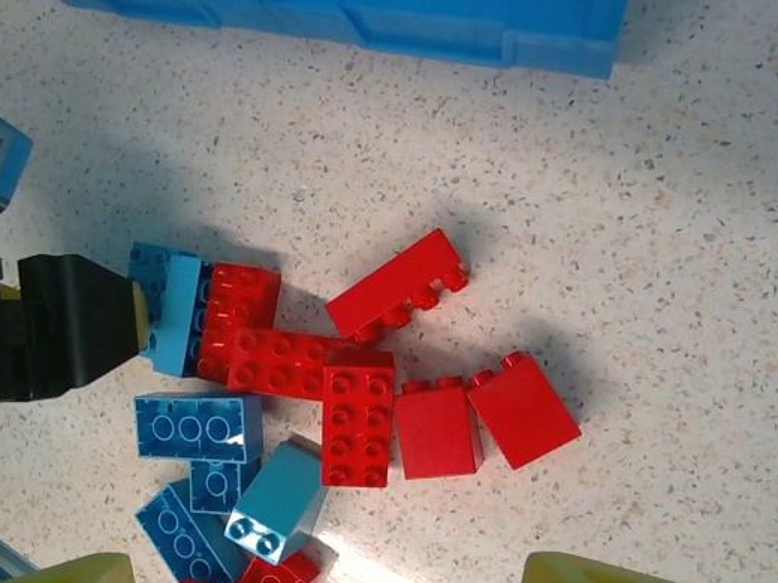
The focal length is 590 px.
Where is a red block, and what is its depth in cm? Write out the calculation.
Position in the image: (530, 423)
Edge pixels: (499, 374), (547, 451)
Span in pixels = sqrt((547 - 499)^2 + (451 - 374)^2) = 91 px
True span ≈ 3.7 cm
Distance from the camera = focal length * true span / span in pixels = 590 * 3.7 / 91 = 24.0 cm
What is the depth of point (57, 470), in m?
0.381
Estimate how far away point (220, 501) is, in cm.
31.6
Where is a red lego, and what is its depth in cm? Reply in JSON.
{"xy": [356, 375], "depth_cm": 25.9}
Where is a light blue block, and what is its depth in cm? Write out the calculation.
Position in the image: (274, 517)
Edge pixels: (253, 551), (315, 454)
Span in pixels = sqrt((315 - 253)^2 + (551 - 454)^2) = 115 px
True span ≈ 5.7 cm
Distance from the camera = focal length * true span / span in pixels = 590 * 5.7 / 115 = 29.2 cm
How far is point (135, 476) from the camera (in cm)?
35.8
